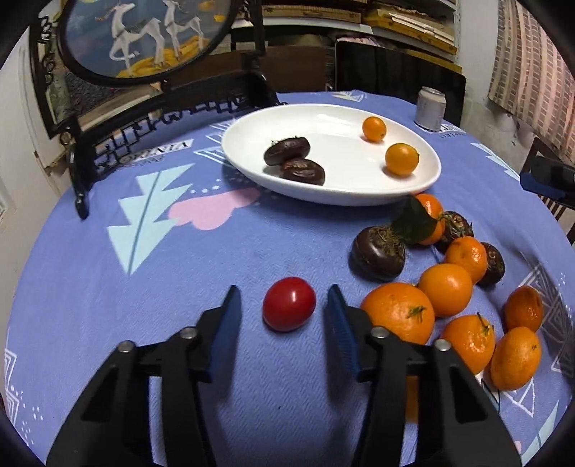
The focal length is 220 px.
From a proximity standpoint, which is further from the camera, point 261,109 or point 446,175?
point 261,109

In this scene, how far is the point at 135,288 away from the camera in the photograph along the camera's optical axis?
13.9 cm

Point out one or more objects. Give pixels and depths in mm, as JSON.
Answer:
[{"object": "white plate", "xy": [248, 124], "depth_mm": 269}, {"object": "red cherry tomato", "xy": [289, 304], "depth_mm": 110}]

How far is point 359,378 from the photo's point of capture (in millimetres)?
63

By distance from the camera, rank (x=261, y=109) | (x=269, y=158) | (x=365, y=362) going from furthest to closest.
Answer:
(x=261, y=109) → (x=269, y=158) → (x=365, y=362)

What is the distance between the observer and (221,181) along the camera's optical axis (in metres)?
0.23

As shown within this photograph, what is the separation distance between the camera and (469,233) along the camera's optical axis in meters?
0.14

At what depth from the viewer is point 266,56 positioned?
80.2cm

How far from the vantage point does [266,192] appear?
0.21 m

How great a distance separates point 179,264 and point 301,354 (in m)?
0.11

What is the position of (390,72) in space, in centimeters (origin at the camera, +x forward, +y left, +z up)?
(156.7, -104.9, 160.8)

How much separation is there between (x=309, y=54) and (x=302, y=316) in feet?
3.83

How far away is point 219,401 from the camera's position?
9.2 cm

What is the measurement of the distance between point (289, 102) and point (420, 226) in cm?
42.1

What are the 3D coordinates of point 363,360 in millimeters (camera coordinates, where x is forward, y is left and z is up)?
(65, -27, -44)

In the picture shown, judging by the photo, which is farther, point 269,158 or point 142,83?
point 142,83

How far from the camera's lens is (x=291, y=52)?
2.615ft
